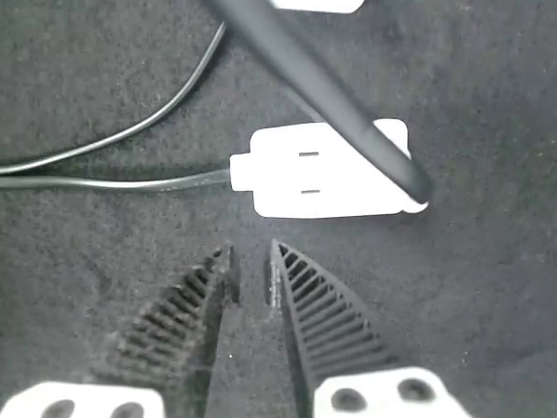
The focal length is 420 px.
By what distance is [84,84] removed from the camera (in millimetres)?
142

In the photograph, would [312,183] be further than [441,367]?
No

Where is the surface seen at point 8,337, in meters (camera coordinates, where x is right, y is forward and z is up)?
(-0.107, 0.168, -0.051)

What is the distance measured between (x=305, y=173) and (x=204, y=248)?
4.9 centimetres

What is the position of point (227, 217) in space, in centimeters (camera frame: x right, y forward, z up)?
(-1.9, 15.5, -0.3)

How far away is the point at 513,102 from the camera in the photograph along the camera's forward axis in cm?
14.4

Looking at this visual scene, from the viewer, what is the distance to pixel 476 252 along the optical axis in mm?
159

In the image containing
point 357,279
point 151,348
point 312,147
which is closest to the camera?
point 151,348

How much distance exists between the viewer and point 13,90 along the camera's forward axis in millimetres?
142

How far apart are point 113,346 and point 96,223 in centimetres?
8.0

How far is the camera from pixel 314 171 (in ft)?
0.454

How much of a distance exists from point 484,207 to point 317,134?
0.222 feet

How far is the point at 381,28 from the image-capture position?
137 mm

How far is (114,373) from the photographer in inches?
3.17

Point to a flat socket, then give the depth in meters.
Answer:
(328, 173), 0.138 meters

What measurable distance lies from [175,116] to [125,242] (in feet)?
0.167

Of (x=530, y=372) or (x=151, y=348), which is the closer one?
(x=151, y=348)

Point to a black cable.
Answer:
[305, 70]

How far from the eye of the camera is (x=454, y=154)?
14.9cm
